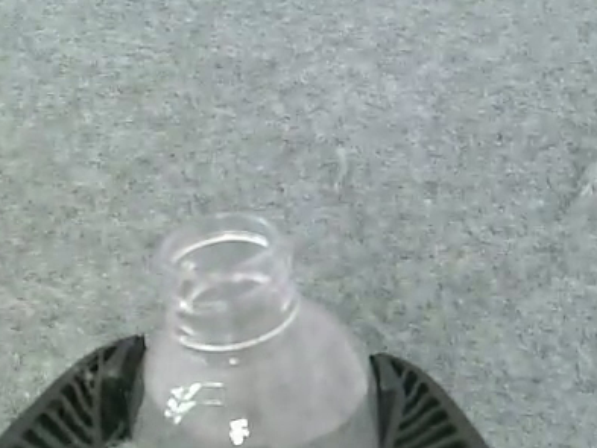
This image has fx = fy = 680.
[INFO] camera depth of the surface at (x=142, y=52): 41.5 cm
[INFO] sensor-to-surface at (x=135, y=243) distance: 33.4 cm
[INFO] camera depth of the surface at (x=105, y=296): 31.5 cm
